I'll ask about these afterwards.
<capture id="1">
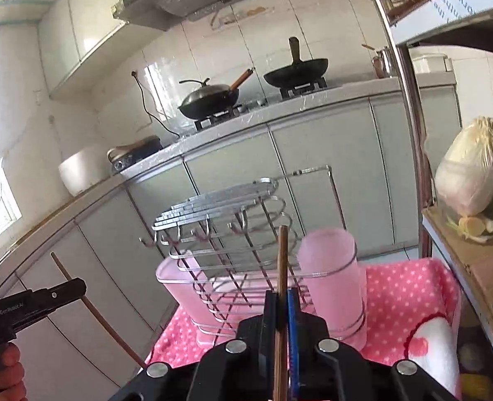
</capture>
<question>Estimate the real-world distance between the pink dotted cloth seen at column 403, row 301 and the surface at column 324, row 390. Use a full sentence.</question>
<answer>The segment joining the pink dotted cloth seen at column 403, row 301 and the surface at column 324, row 390 has a length of 0.330m.</answer>
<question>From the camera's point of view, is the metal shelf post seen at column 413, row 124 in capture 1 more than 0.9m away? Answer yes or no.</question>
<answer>No.</answer>
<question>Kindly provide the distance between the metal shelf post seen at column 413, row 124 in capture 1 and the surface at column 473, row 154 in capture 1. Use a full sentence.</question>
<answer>The Euclidean distance from the metal shelf post seen at column 413, row 124 in capture 1 to the surface at column 473, row 154 in capture 1 measures 0.149m.</answer>
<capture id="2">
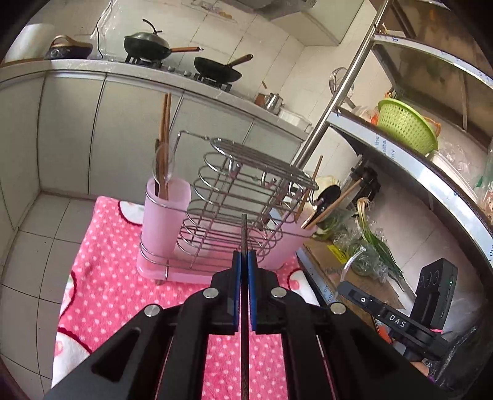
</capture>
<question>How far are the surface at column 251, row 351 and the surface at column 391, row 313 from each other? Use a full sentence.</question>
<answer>The segment joining the surface at column 251, row 351 and the surface at column 391, row 313 has a length of 0.225m.</answer>
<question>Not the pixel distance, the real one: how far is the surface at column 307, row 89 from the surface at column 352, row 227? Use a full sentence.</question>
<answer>The distance of the surface at column 307, row 89 from the surface at column 352, row 227 is about 1.084m.</answer>
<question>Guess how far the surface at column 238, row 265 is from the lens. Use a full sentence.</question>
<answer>Relative to the camera, the surface at column 238, row 265 sits at a depth of 0.104m.</answer>
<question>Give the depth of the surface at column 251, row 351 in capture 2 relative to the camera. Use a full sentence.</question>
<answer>From where the picture was taken, the surface at column 251, row 351 in capture 2 is about 0.249m away.</answer>
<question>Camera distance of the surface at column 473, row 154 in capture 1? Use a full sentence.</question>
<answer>The surface at column 473, row 154 in capture 1 has a depth from the camera of 0.281m.</answer>
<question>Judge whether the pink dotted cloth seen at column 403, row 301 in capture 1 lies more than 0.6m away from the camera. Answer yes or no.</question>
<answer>No.</answer>
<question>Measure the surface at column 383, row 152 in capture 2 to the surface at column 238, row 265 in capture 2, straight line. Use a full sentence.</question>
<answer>The Euclidean distance from the surface at column 383, row 152 in capture 2 to the surface at column 238, row 265 in capture 2 measures 0.472m.</answer>
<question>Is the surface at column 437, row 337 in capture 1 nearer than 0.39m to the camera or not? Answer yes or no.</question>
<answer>Yes.</answer>
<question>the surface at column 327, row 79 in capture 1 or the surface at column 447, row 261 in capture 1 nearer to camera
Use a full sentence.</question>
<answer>Of the surface at column 327, row 79 in capture 1 and the surface at column 447, row 261 in capture 1, the camera is closer to the surface at column 447, row 261 in capture 1.</answer>
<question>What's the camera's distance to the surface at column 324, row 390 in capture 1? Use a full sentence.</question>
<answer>The estimated depth of the surface at column 324, row 390 in capture 1 from the camera is 0.057m.</answer>
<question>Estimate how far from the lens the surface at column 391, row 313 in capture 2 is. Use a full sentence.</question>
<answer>The surface at column 391, row 313 in capture 2 is at a depth of 0.126m.</answer>
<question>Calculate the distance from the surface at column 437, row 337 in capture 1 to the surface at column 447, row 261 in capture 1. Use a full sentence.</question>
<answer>Measured in 3D, the distance from the surface at column 437, row 337 in capture 1 to the surface at column 447, row 261 in capture 1 is 0.177m.</answer>
